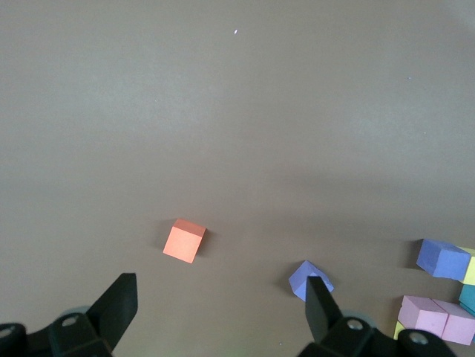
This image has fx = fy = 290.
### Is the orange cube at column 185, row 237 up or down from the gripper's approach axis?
Down.

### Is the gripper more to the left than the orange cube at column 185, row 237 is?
Nope.

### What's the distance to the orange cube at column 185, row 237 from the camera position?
22.3 inches.

